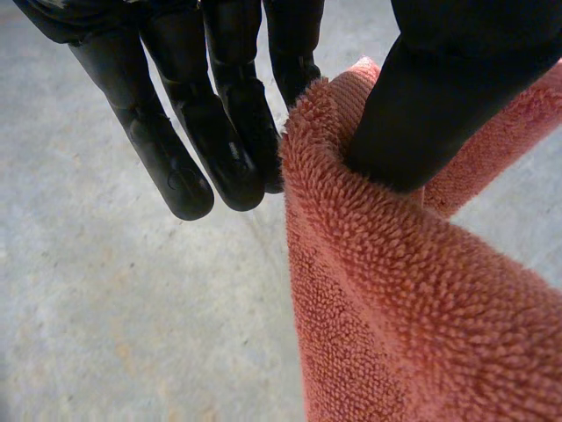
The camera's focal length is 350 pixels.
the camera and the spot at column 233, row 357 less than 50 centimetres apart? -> No.
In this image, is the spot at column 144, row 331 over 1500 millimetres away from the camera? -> No.
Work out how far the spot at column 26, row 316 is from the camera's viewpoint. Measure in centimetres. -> 67.1 centimetres.
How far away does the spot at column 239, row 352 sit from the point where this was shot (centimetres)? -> 68.0 centimetres.
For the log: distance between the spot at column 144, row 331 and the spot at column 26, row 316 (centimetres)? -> 23.1 centimetres.
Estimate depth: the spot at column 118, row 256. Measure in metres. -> 0.736 metres.
